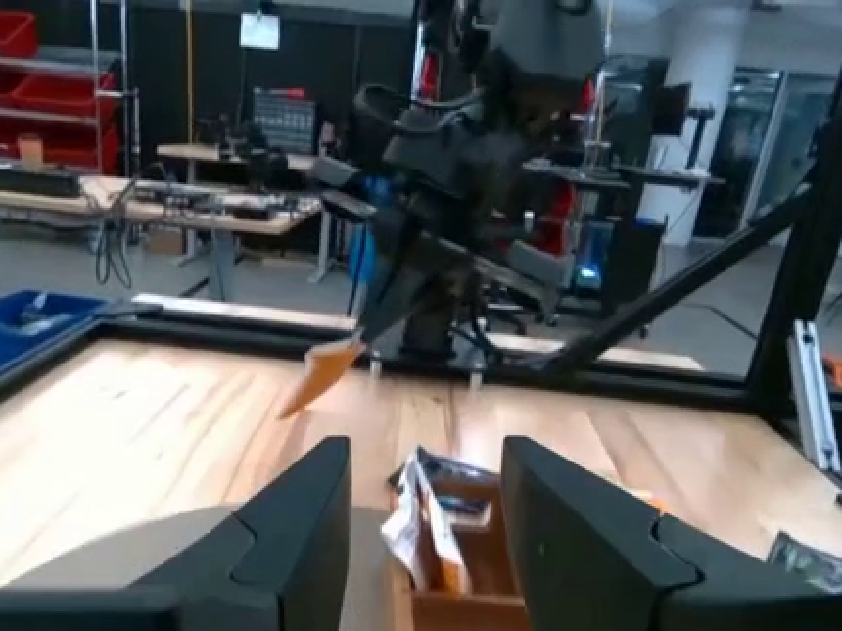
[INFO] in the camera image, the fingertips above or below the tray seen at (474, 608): above
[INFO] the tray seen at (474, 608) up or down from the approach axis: down
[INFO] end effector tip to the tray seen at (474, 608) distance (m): 0.212
